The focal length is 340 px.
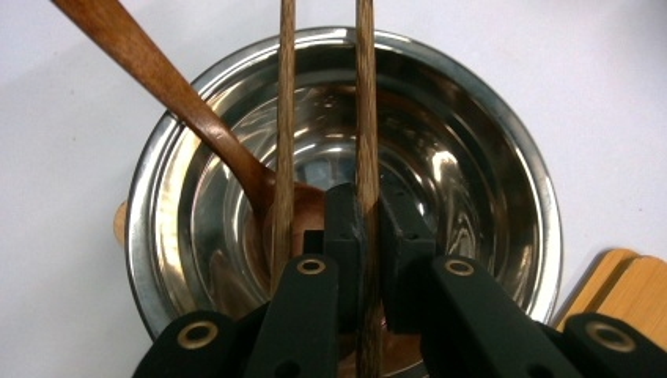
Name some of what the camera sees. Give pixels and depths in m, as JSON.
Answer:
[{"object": "steel bowl", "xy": [486, 158], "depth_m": 0.128}, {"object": "wooden spoon", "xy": [158, 77], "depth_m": 0.105}]

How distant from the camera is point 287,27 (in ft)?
0.337

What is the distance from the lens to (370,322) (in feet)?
0.281

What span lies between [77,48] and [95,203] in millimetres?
87

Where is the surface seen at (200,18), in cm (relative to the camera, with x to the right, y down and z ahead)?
(-7.3, -9.4, 18.7)

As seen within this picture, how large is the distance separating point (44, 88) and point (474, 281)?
20.8cm

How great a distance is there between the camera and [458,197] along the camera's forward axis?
0.142 m

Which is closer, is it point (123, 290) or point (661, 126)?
point (123, 290)

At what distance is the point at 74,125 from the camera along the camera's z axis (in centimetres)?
16.2

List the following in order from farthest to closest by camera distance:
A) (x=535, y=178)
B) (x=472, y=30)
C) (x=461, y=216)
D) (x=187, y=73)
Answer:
1. (x=472, y=30)
2. (x=187, y=73)
3. (x=461, y=216)
4. (x=535, y=178)

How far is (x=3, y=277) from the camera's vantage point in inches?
5.47

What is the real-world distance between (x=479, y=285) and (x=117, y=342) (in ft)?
0.460

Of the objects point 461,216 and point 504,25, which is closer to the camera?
point 461,216

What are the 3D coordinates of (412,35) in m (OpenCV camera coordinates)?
(0.045, -0.088, 0.195)

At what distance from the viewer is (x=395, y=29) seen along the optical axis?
0.195 meters

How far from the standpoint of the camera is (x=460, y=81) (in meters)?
0.127

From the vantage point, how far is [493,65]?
0.192 meters

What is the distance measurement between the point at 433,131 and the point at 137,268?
117mm
